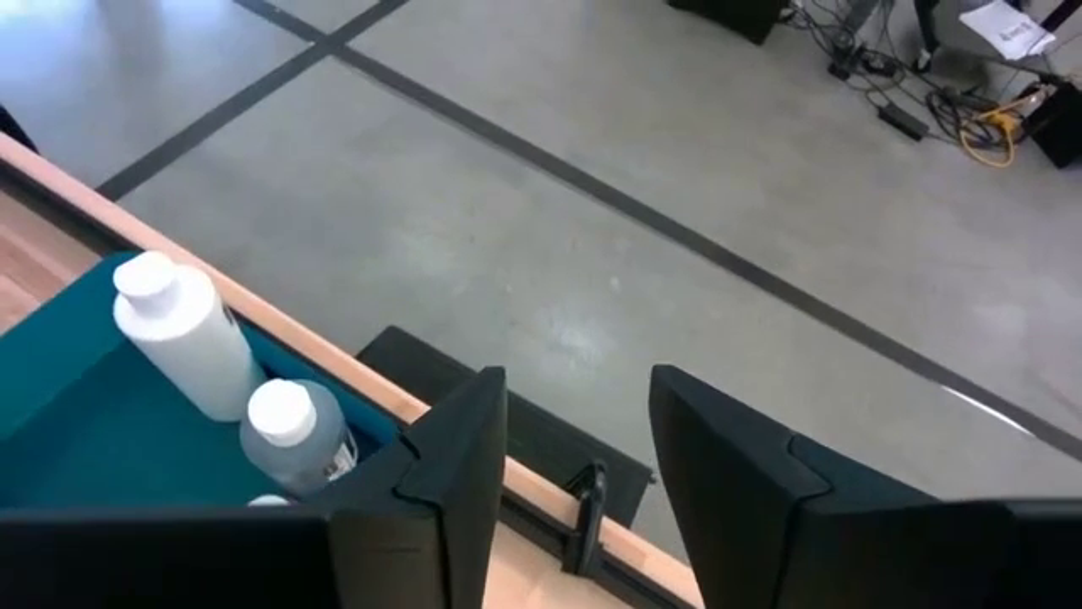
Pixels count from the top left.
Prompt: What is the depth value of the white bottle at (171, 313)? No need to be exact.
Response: Roughly 0.29m

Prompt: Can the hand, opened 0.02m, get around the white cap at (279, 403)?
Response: No

